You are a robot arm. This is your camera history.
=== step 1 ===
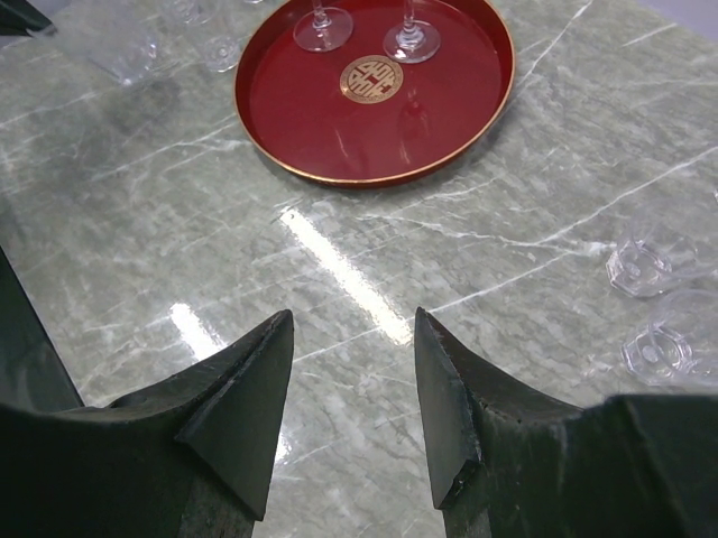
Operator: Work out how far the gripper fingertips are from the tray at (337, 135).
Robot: About 35.6 centimeters
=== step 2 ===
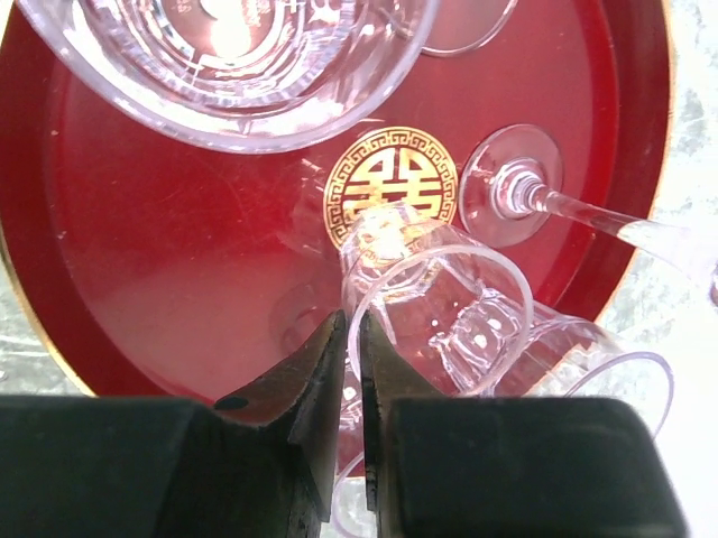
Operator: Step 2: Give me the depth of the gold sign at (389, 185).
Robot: About 20.8 centimeters
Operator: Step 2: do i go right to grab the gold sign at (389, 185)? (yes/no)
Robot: Yes
